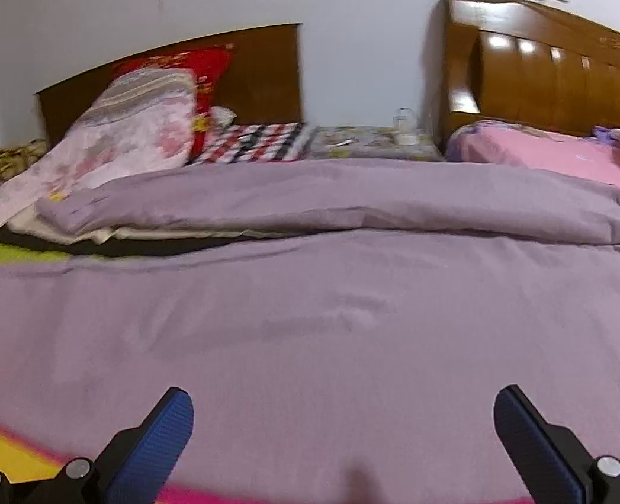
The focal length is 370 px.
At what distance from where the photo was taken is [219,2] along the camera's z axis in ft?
4.36

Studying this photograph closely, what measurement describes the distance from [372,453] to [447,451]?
38 mm

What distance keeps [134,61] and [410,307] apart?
172.6 centimetres

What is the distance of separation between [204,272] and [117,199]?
0.889ft

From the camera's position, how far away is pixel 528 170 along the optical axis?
482mm

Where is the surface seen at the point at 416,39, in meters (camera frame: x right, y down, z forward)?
(0.435, -0.944, 1.357)

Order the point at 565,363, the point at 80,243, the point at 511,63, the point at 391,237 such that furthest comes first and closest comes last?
the point at 511,63 → the point at 80,243 → the point at 391,237 → the point at 565,363

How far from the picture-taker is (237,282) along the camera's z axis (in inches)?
11.09

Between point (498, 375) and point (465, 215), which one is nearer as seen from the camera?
point (498, 375)

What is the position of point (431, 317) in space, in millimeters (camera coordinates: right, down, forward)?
(82, 43, 234)

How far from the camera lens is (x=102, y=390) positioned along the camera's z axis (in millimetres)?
197

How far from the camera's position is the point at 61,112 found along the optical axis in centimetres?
157.5

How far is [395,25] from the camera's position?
133.6 centimetres

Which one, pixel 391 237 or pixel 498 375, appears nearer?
pixel 498 375

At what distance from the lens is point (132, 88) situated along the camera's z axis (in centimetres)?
121.2

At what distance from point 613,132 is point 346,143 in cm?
122.6

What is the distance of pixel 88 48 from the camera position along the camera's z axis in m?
1.42

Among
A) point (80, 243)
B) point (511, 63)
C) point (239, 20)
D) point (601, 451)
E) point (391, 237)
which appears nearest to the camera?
point (601, 451)

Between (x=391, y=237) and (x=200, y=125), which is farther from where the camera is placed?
(x=200, y=125)

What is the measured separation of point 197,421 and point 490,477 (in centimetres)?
15.7

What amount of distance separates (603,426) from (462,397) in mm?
92

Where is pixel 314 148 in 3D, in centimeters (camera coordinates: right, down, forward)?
(1.1, -38.9, 133.4)

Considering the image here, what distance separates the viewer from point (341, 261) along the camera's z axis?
0.29 meters
